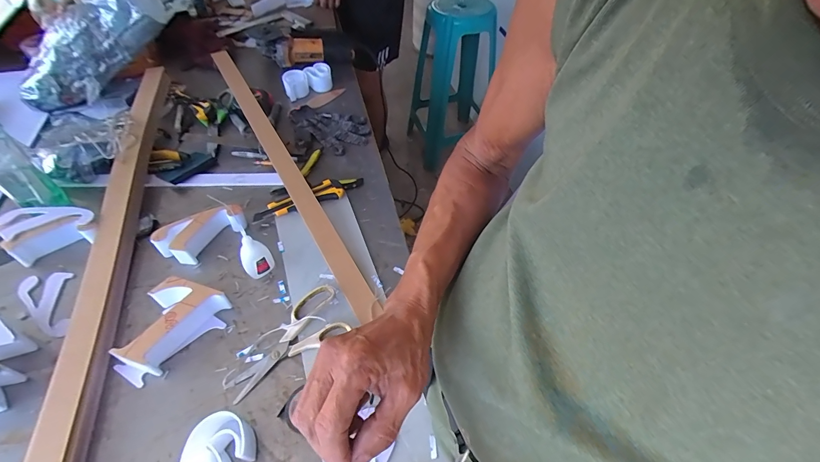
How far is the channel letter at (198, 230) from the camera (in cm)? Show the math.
Edges: (157, 249), (245, 216)
Real size: about 15.9 cm
Size in the image = sqrt((245 - 157)^2 + (249 - 216)^2) = 94 px
Focal length: about 370 px
Depth = focal length * real size / size in the image = 370 * 15.9 / 94 = 62.6 cm
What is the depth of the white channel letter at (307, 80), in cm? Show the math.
Edges: (284, 87), (331, 73)
Real size: about 12.7 cm
Size in the image = sqrt((331 - 284)^2 + (87 - 73)^2) = 49 px
Depth = focal length * real size / size in the image = 370 * 12.7 / 49 = 95.9 cm
